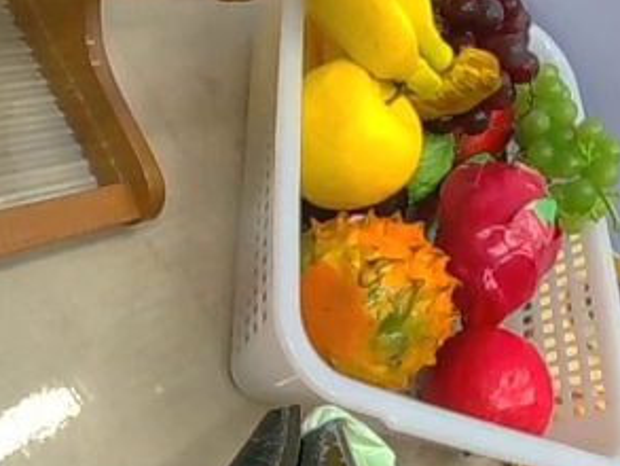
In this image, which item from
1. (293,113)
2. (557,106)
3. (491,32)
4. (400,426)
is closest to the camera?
(400,426)

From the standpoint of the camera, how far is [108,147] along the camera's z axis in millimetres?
435

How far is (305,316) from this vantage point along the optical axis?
0.40 meters

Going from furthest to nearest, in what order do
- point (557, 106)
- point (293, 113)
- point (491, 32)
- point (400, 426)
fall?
point (557, 106)
point (491, 32)
point (293, 113)
point (400, 426)

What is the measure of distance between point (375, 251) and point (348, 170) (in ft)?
0.16

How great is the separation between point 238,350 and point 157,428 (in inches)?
2.24

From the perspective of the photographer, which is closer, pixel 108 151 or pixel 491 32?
pixel 108 151

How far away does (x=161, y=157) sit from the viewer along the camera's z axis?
48.7 centimetres

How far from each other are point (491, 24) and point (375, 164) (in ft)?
0.44

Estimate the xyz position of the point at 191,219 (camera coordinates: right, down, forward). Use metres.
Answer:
(-0.067, -0.007, 0.479)

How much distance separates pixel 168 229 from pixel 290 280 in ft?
0.41

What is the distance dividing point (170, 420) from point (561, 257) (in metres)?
0.30

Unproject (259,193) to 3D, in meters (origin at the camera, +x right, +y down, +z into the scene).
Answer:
(-0.027, -0.021, 0.459)

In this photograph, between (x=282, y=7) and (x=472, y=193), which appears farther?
(x=472, y=193)

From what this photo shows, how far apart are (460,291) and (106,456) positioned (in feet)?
0.76

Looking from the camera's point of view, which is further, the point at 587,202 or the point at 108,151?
the point at 587,202

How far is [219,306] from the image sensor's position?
464 millimetres

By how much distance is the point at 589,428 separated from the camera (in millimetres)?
488

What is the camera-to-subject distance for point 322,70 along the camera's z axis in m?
0.43

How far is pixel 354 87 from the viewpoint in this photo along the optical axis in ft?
1.39

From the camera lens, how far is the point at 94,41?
43.1cm

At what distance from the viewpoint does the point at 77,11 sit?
1.406ft

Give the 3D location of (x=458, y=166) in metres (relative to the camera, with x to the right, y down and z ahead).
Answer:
(0.097, -0.043, 0.537)
